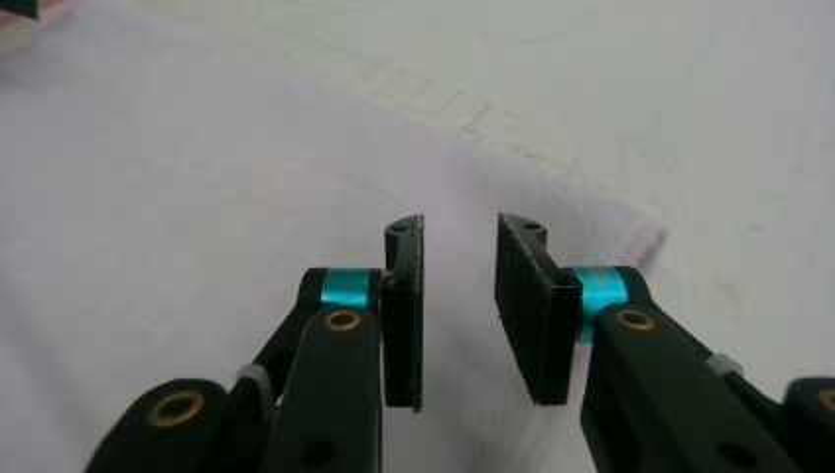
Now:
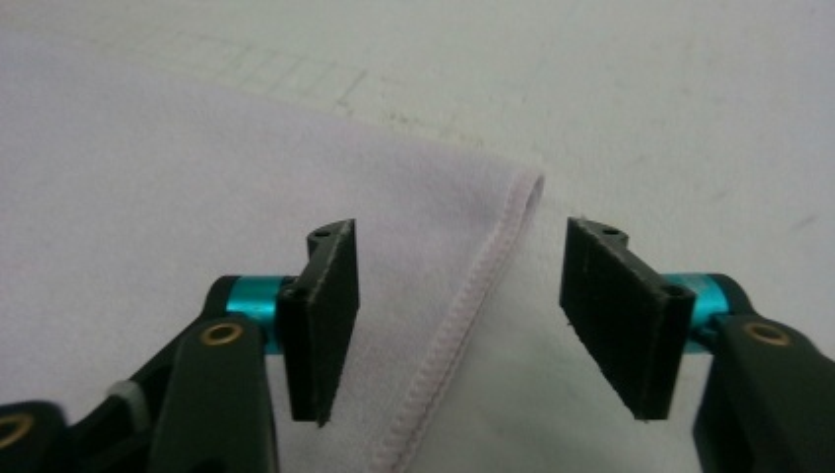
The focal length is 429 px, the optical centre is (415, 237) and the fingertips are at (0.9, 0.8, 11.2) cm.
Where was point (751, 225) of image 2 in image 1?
out of view
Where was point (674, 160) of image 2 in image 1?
[789, 234]
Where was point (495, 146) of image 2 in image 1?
[616, 194]
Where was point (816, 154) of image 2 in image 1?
out of view
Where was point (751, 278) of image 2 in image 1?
out of view
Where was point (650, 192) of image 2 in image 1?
[766, 260]
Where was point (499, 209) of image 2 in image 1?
[617, 247]
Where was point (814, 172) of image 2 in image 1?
out of view
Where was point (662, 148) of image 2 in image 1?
[777, 221]
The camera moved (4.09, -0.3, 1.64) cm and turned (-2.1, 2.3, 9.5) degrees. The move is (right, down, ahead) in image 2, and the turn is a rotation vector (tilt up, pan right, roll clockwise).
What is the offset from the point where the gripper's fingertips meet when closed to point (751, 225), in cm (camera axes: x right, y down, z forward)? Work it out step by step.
Same point in image 1: out of view, so can't triangulate
Depth by eye ≈ 12.9 cm
Right of the camera = (x − centre x) × depth ÷ focal length = (751 − 415) × 12.9 ÷ 429 = 10.1 cm
Down from the camera = (y − centre y) × depth ÷ focal length = (225 − 237) × 12.9 ÷ 429 = -0.4 cm
Offset = (right, down, depth) − fingertips = (10.1, -0.4, 12.9) − (0.9, 0.8, 11.2) = (9.2, -1.2, 1.7) cm
Would closing now pinch that exact spot? no
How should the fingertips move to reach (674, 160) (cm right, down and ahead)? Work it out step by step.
Same point in image 1: (789, 234)
Lens distortion: small
Corrected for the turn = (789, 234) rotated by (2.1, -2.3, -9.5) degrees = (754, 160)
Shift in x = 754 − 674 = 80 px
Pixels from centre = 754 − 415 = 339 px
Depth = (focal length × move right − pixels from centre × move ahead) ÷ shift = (429 × 4.09 − 339 × 1.64) ÷ 80 = (1754.61 − 555.96) ÷ 80 = 1198.65 ÷ 80 = 15.0 cm
Right of the camera = (x − centre x) × depth ÷ focal length = (674 − 415) × 15.0 ÷ 429 = 9.1 cm
Down from the camera = (y − centre y) × depth ÷ focal length = (160 − 237) × 15.0 ÷ 429 = -2.7 cm
Offset = (right, down, depth) − fingertips = (9.1, -2.7, 15.0) − (0.9, 0.8, 11.2) = (8.2, -3.5, 3.8) cm
Would closing now pinch that exact spot? no
